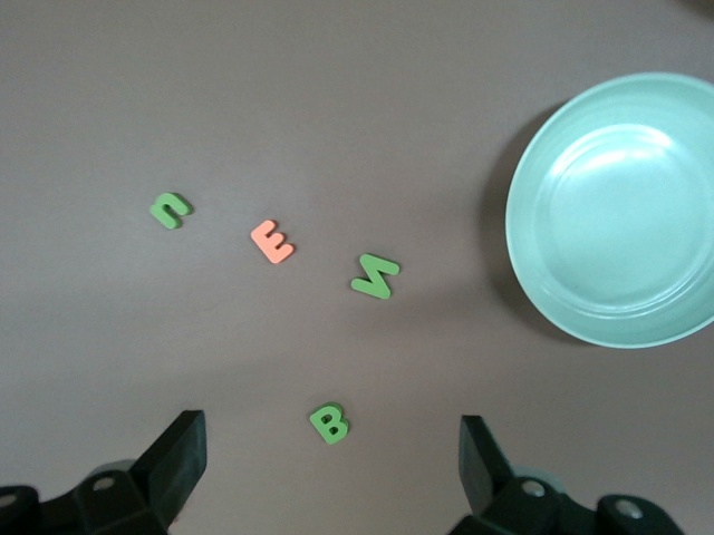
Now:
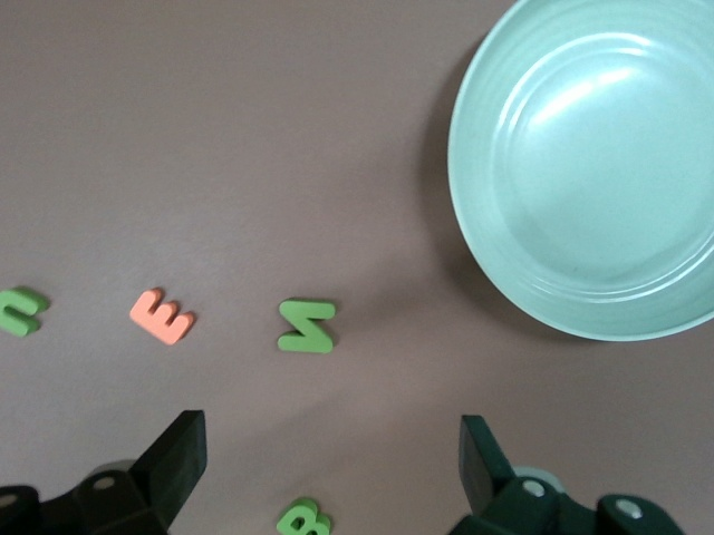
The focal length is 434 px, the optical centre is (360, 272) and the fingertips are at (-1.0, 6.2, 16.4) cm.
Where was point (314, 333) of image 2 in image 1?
[379, 282]
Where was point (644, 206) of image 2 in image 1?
[637, 254]
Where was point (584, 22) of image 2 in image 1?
[629, 114]
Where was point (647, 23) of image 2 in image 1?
[672, 126]
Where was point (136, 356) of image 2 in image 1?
[245, 266]
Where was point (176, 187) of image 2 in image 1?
[308, 152]
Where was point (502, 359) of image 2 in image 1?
[511, 344]
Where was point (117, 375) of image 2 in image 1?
[227, 275]
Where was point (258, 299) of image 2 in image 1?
[344, 247]
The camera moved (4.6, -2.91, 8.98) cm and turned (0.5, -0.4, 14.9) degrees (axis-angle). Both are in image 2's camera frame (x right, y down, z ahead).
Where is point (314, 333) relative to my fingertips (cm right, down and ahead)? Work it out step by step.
Match in image 1: (379, 282)
Lens distortion: small
Corrected for the turn = (379, 282) rotated by (-0.5, 0.4, -14.9) degrees = (384, 280)
Disparity in x = 384 - 314 = 70 px
Pixels from centre = 384 - 360 = 24 px
Depth = (focal length · move right - pixels from centre · move ahead) / disparity = (434 · 4.6 - 24 · 8.98) / 70 = (1996.4 - 215.52) / 70 = 1780.88 / 70 = 25.4 cm
Right of the camera = (x - centre x) · depth / focal length = (314 - 360) · 25.4 / 434 = -2.7 cm
Down from the camera = (y - centre y) · depth / focal length = (333 - 272) · 25.4 / 434 = 3.6 cm
Offset = (right, down, depth) - fingertips = (-2.7, 3.6, 25.4) - (-1.0, 6.2, 16.4) = (-1.7, -2.6, 9.0) cm
Between the fingers? no
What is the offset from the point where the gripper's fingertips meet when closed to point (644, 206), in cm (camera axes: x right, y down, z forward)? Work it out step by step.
Match in image 1: (637, 254)
Lens distortion: small
Corrected for the turn = (637, 254) rotated by (-0.5, 0.4, -14.9) degrees = (627, 186)
Disparity in y = 186 - 206 = -20 px
Pixels from centre = 186 - 272 = -86 px
Depth = (focal length · move down - pixels from centre · move ahead) / disparity = (434 · (-2.91) - (-86) · 8.98) / (-20) = (-1262.94 - (-772.28)) / (-20) = -490.66 / (-20) = 24.5 cm
Right of the camera ≈ 16.3 cm
Down from the camera ≈ -3.7 cm
Offset = (right, down, depth) - fingertips = (16.3, -3.7, 24.5) - (-1.0, 6.2, 16.4) = (17.3, -9.9, 8.1) cm
Between the fingers? no
